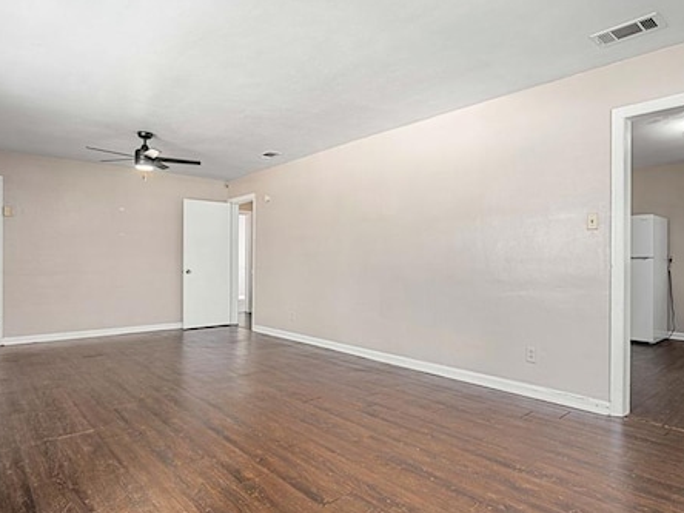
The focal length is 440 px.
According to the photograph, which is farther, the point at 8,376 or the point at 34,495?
the point at 8,376

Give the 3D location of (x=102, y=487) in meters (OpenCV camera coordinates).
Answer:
(-1.20, 1.16, 2.27)

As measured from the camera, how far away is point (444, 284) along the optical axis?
14.3 feet

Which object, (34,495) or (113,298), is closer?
(34,495)

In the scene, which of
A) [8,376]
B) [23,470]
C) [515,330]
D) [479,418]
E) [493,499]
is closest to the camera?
[493,499]

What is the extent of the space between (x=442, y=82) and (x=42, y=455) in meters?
3.76

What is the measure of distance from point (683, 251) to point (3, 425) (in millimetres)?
8101

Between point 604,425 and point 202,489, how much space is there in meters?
2.61

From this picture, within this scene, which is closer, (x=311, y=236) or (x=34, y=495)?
(x=34, y=495)

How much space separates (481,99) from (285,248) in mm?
3640

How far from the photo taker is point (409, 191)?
472 cm

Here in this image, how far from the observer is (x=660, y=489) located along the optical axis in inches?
84.2

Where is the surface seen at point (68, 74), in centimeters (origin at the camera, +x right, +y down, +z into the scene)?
(-212, -141, 354)

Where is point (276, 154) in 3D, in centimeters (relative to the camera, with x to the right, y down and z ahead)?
(-88, -139, 609)

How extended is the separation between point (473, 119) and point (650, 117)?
1.44 meters

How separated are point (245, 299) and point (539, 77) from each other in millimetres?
8204

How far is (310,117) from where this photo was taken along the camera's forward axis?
14.9ft

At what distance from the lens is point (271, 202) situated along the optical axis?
6.92 metres

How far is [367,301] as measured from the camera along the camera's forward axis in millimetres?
5231

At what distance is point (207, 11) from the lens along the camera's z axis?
261 centimetres

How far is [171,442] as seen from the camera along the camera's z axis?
9.23ft

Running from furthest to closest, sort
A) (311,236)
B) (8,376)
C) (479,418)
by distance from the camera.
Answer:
(311,236), (8,376), (479,418)

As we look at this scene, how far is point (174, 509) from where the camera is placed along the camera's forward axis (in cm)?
205
